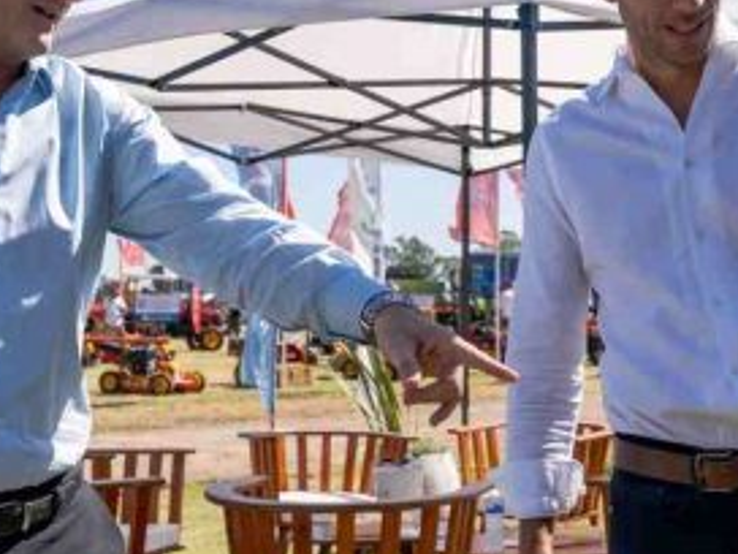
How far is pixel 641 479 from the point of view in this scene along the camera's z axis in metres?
2.27

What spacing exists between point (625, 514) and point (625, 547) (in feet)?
0.16

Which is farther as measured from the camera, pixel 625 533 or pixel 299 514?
pixel 299 514

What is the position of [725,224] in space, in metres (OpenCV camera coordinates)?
(0.51, -0.08, 2.22)

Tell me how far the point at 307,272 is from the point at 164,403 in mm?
19847

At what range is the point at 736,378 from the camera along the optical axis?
7.11 ft

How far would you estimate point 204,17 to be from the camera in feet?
19.5

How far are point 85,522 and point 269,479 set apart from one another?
14.9 ft

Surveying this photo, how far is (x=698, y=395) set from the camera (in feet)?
7.19

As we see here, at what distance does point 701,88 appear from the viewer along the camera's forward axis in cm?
228

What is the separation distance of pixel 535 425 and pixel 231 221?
23.3 inches

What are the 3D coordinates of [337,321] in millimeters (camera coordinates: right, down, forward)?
(-38, 59, 2131)

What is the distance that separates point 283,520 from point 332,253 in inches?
132

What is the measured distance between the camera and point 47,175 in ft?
7.31

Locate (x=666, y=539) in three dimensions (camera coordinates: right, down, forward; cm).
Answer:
(42, 37, 221)

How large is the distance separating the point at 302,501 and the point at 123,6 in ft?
7.32

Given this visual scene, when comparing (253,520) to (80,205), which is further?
(253,520)

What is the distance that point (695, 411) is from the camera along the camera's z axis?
220cm

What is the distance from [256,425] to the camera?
58.4ft

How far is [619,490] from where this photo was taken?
2312mm
